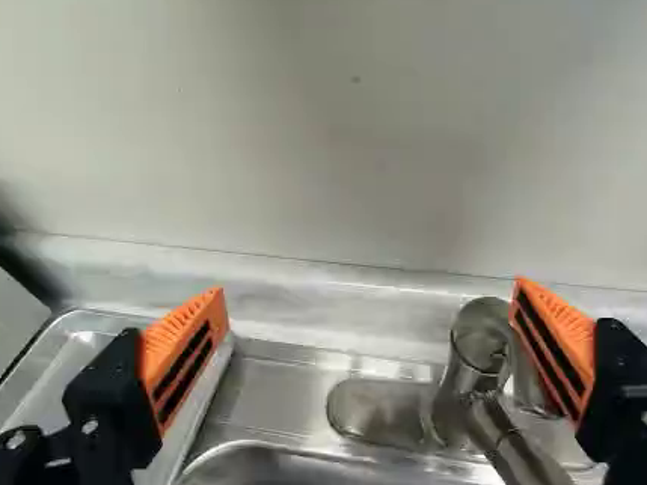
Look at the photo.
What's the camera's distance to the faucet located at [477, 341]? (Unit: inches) 9.1 inches
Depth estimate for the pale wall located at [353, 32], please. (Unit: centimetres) 21.2 centimetres
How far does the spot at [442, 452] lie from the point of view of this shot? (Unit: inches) 13.4 inches
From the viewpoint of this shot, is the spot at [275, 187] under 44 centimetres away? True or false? true
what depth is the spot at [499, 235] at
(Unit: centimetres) 31.1 centimetres
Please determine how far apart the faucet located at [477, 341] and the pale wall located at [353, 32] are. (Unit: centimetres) 21.2 centimetres
